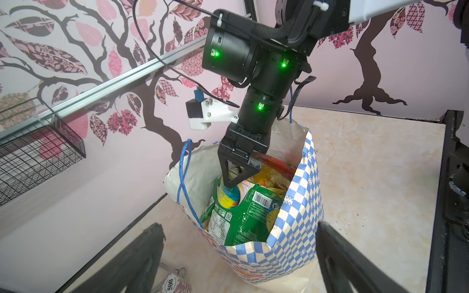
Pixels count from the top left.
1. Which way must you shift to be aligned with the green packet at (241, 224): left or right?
right
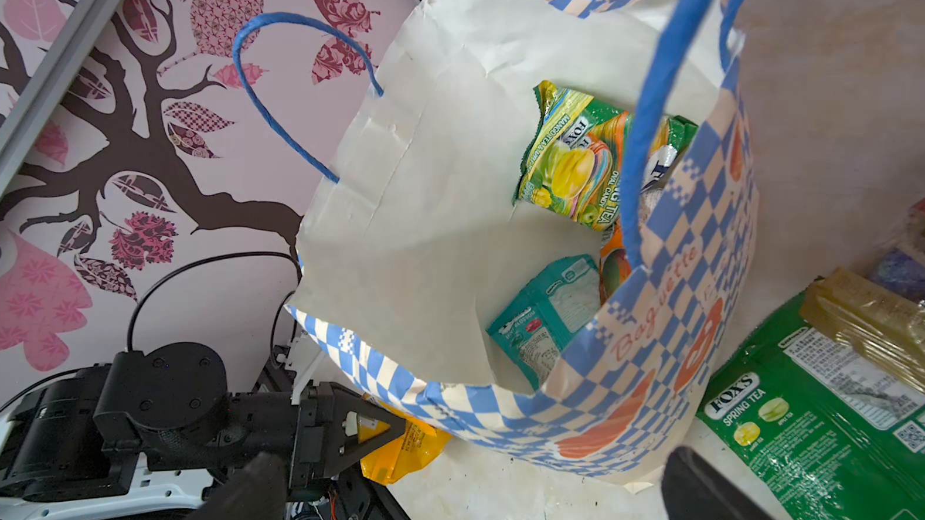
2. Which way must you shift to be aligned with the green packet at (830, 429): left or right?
right
